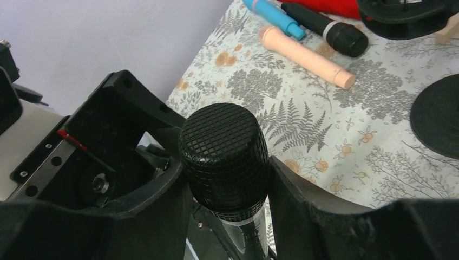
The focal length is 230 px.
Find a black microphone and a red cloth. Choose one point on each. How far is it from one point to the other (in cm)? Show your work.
Black microphone: pixel (222, 143), depth ≈ 9.5 cm
Red cloth: pixel (341, 11), depth ≈ 41.7 cm
Gap in the image plane ≈ 30.1 cm
Depth gap = 41.7 - 9.5 = 32.2 cm
Total distance = √(gap in the image plane² + depth gap²) = √(30.1² + 32.2²) = 44.1 cm
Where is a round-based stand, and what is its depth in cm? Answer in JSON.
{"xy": [434, 116], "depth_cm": 28.6}
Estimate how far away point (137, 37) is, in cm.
63.3
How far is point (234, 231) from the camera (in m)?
0.150
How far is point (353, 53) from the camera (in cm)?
37.4
